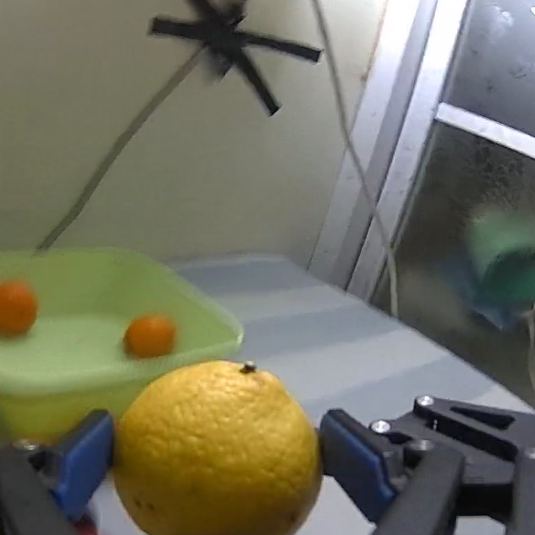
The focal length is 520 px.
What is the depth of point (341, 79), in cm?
62.9
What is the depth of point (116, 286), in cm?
43.8
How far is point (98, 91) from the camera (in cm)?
44.7
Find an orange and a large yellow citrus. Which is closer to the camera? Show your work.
Orange: at (14, 307), depth ~ 35.7 cm
Large yellow citrus: at (214, 451), depth ~ 12.7 cm
Depths: 12.7 < 35.7
Closer to the camera: large yellow citrus
